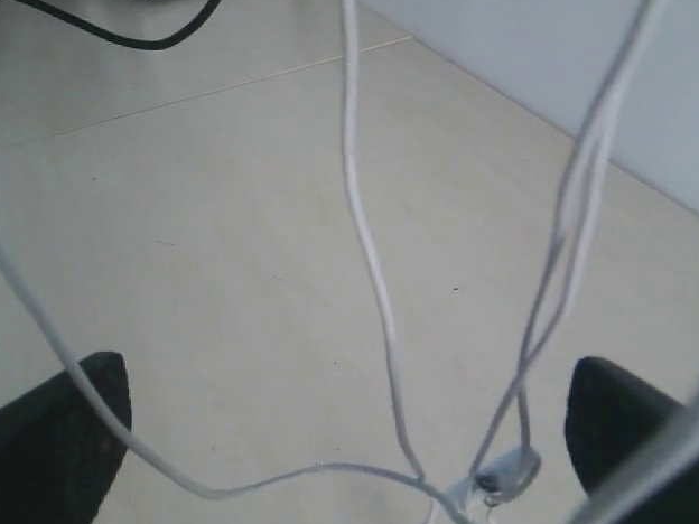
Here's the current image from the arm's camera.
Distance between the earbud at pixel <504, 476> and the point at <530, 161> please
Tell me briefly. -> The distance of the earbud at pixel <504, 476> from the point at <530, 161> is about 367 millimetres.
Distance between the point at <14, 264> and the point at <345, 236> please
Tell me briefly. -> The distance of the point at <14, 264> from the point at <345, 236> is about 300 millimetres.
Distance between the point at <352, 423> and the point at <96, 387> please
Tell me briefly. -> The distance of the point at <352, 423> from the point at <96, 387> is about 293 millimetres.
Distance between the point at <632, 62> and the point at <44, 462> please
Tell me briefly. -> The distance of the point at <632, 62> from the point at <44, 462> is about 577 millimetres.
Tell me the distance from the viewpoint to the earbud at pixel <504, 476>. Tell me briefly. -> The camera is separated from the earbud at pixel <504, 476> by 349 millimetres.
